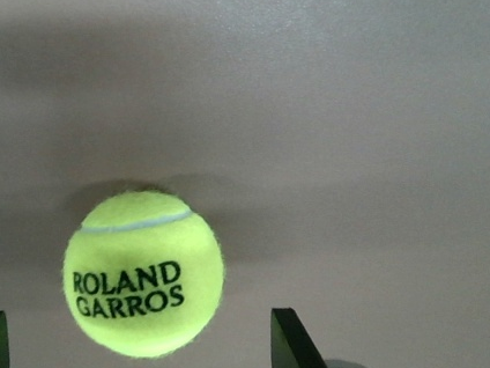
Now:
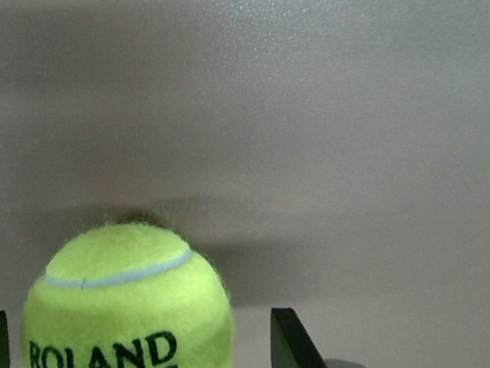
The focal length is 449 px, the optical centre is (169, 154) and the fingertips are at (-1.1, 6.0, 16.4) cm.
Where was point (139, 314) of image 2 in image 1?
[154, 248]
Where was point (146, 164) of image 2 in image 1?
[156, 148]
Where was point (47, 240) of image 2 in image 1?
[78, 207]
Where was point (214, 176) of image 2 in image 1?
[211, 157]
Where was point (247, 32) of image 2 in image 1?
[234, 47]
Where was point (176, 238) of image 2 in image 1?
[180, 201]
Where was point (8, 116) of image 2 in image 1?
[34, 113]
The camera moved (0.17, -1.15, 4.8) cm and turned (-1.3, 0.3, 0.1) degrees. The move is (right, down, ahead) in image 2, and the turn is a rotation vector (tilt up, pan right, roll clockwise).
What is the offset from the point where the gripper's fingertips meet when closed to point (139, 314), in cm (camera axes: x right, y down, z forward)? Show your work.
Match in image 1: (154, 248)
Lens distortion: small
Without the rotation = (154, 248) rotated by (1.3, -0.3, -0.1) degrees = (152, 237)
Shift in y = 237 - 314 = -77 px
Pixels from centre = 237 - 154 = 83 px
Depth = (focal length · move down - pixels from centre · move ahead) / shift = (449 · (-1.15) - 83 · 4.8) / (-77) = (-516.35 - 398.4) / (-77) = -914.75 / (-77) = 11.9 cm
Right of the camera = (x - centre x) · depth / focal length = (139 - 169) · 11.9 / 449 = -0.8 cm
Down from the camera = (y - centre y) · depth / focal length = (314 - 154) · 11.9 / 449 = 4.2 cm
Offset = (right, down, depth) - fingertips = (-0.8, 4.2, 11.9) - (-1.1, 6.0, 16.4) = (0.3, -1.8, -4.5) cm
Between the fingers? no
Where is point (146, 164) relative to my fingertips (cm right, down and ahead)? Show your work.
Match in image 1: (156, 148)
Lens distortion: small
Without the rotation = (156, 148) rotated by (1.3, -0.3, -0.1) degrees = (154, 138)
Shift in y = 138 - 164 = -26 px
Pixels from centre = 138 - 154 = -16 px
Depth = (focal length · move down - pixels from centre · move ahead) / shift = (449 · (-1.15) - (-16) · 4.8) / (-26) = (-516.35 - (-76.8)) / (-26) = -439.55 / (-26) = 16.9 cm
Right of the camera = (x - centre x) · depth / focal length = (146 - 169) · 16.9 / 449 = -0.9 cm
Down from the camera = (y - centre y) · depth / focal length = (164 - 154) · 16.9 / 449 = 0.4 cm
Offset = (right, down, depth) - fingertips = (-0.9, 0.4, 16.9) - (-1.1, 6.0, 16.4) = (0.2, -5.6, 0.5) cm
Between the fingers? no
